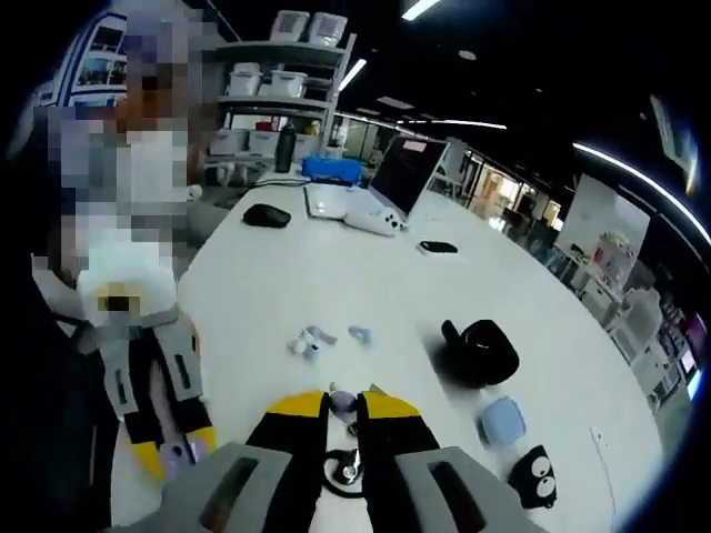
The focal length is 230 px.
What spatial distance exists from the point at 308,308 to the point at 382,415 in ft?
0.682

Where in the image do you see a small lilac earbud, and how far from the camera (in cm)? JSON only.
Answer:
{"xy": [342, 401], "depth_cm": 11.3}

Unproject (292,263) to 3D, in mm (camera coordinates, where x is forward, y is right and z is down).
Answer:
(352, -83, -27)

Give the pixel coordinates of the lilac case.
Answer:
(178,454)

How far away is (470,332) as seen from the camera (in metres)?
0.267

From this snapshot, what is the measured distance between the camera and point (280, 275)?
0.321 metres

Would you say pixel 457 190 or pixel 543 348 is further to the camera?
pixel 457 190

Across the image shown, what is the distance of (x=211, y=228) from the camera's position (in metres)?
0.751

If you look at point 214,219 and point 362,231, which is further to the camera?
point 214,219

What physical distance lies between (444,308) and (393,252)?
17.0 cm

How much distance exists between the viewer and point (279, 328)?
24.3cm

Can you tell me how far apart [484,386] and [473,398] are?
2.5 cm

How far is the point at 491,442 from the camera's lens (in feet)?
0.511

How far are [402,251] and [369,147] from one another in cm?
640.2

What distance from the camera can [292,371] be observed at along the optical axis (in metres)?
0.203

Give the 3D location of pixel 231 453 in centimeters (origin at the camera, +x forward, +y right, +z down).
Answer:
(4.8, -3.3, 5.0)

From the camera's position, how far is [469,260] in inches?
21.19

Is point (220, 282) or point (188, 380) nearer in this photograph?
point (188, 380)

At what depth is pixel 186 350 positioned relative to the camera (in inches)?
5.36
